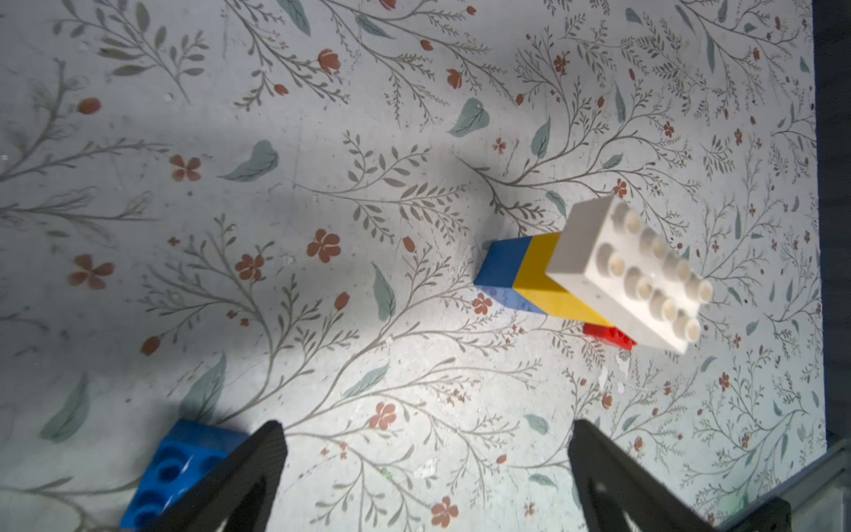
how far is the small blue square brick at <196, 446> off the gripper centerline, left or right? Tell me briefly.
Maybe 0.094 m to the left.
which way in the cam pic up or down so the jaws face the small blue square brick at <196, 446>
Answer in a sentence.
Head down to aim at the small blue square brick at <196, 446>.
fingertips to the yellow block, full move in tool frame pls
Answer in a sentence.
You'd move 0.054 m to the right, 0.015 m up and 0.061 m forward.
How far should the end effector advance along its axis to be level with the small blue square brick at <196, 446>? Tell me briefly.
0.015 m or so.
